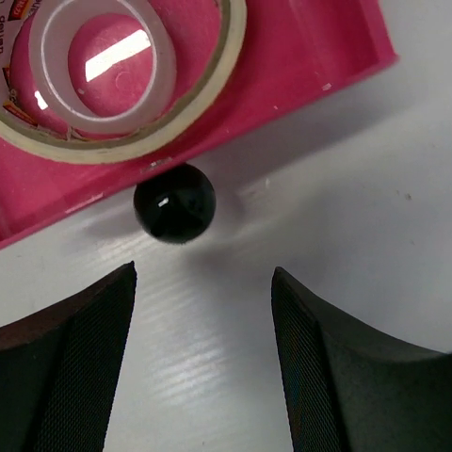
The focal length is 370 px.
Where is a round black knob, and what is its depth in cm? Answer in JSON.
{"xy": [174, 202], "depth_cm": 13.0}
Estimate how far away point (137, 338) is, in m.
0.207
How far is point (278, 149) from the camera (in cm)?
19.1
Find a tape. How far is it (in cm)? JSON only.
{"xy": [39, 141], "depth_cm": 13.6}
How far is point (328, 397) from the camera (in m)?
0.071
